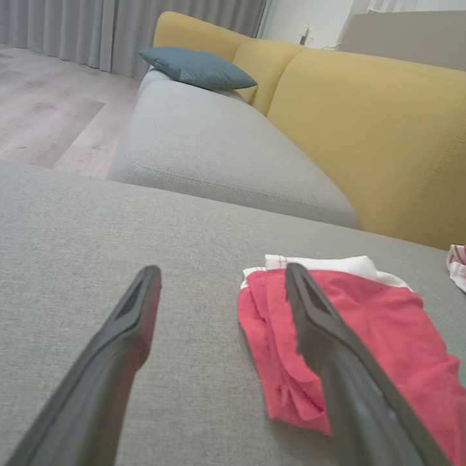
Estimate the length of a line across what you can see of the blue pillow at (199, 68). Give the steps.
Physical span ≈ 66.3 cm
Endpoints: (139, 52), (256, 84)
Span in pixels = √((256 - 139)² + (84 - 52)²) = 121 px
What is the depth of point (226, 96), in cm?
147.3
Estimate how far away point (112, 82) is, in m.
2.843
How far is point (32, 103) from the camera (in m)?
1.736
